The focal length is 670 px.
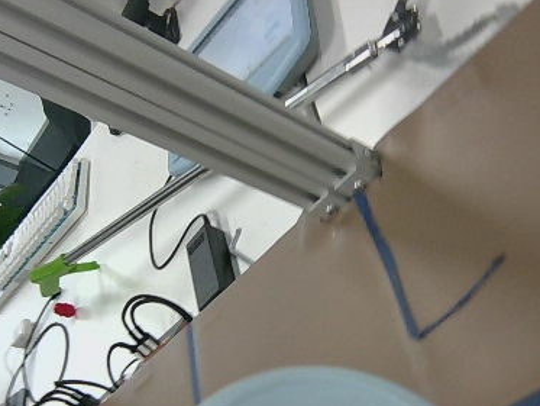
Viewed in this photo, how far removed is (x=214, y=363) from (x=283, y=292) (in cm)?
10.7

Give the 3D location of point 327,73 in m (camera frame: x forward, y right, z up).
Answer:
(0.712, 0.060, 0.134)

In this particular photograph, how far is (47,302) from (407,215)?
901mm

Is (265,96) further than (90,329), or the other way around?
(90,329)

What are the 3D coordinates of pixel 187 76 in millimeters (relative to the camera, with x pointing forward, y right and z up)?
(430, -52, 80)

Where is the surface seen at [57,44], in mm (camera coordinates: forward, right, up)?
(395, -123, 92)

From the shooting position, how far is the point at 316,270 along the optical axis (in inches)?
21.93

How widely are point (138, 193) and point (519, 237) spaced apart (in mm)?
729

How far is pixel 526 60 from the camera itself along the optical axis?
46.2 centimetres

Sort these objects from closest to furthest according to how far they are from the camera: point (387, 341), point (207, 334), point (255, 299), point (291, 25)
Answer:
point (387, 341)
point (255, 299)
point (207, 334)
point (291, 25)

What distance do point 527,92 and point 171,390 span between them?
0.43m

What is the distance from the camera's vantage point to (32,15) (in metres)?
0.38

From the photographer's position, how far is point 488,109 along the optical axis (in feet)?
1.55

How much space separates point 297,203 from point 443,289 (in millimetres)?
139

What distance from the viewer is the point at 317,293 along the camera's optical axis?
546mm

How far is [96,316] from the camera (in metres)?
1.04

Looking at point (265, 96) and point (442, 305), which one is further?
point (265, 96)

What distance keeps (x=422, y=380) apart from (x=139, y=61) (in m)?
0.27

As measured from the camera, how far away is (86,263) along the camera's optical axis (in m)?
1.09

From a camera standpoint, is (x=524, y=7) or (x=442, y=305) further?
(x=524, y=7)

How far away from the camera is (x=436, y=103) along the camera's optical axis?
51.1cm

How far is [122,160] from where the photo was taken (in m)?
1.16

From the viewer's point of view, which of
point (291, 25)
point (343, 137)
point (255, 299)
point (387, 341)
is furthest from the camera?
point (291, 25)
